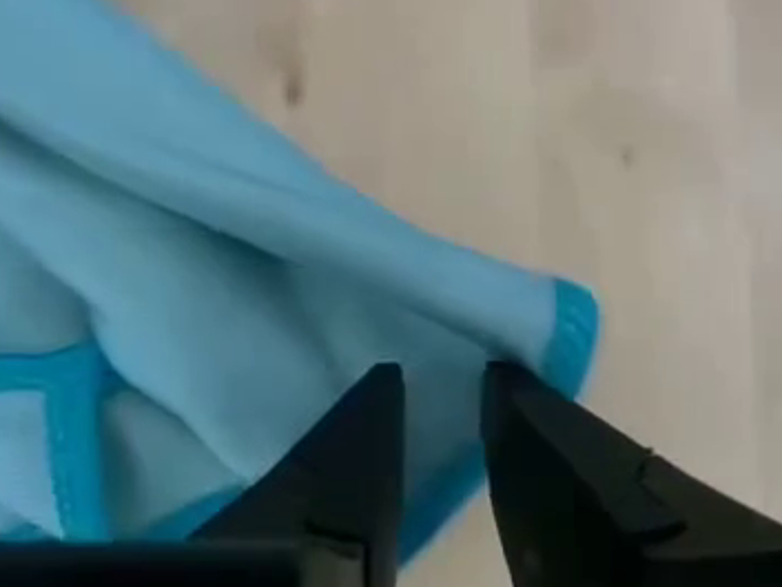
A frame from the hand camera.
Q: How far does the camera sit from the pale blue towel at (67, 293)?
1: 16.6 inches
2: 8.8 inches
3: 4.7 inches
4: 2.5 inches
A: 3
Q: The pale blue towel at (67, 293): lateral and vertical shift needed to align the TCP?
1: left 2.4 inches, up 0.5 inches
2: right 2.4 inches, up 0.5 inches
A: 1
